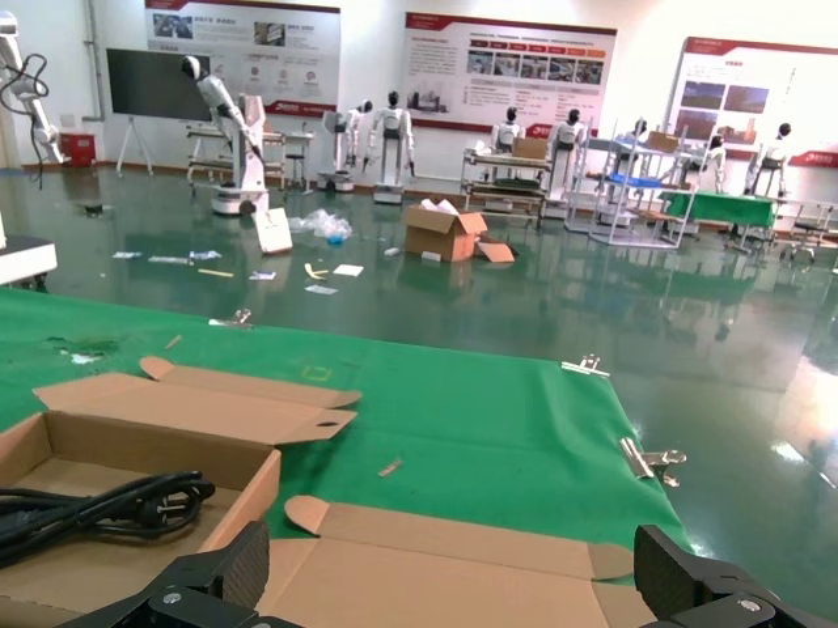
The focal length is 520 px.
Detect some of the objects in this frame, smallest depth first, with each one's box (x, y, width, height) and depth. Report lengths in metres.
open brown cardboard box: [258, 496, 397, 132]; 0.411 m
black power cable: [0, 471, 215, 96]; 0.420 m
open brown cardboard box: [0, 357, 360, 271]; 0.498 m
silver metal clip: [619, 437, 68, 51]; 0.590 m
green covered table: [0, 289, 686, 258]; 0.613 m
white humanoid robot: [0, 10, 65, 275]; 2.713 m
open brown cardboard box: [405, 205, 108, 58]; 4.379 m
white humanoid robot: [182, 56, 86, 160]; 5.135 m
clear plastic bag: [288, 208, 64, 34]; 5.143 m
green covered table: [660, 191, 114, 37]; 5.922 m
white humanoid robot: [745, 123, 47, 75]; 6.099 m
white humanoid robot: [546, 109, 41, 109]; 6.522 m
black display screen: [107, 48, 104, 74]; 6.606 m
metal frame cart: [461, 149, 90, 80]; 6.796 m
red box: [60, 133, 36, 34]; 6.806 m
white humanoid robot: [364, 92, 51, 112]; 6.845 m
white humanoid robot: [318, 101, 54, 91]; 6.866 m

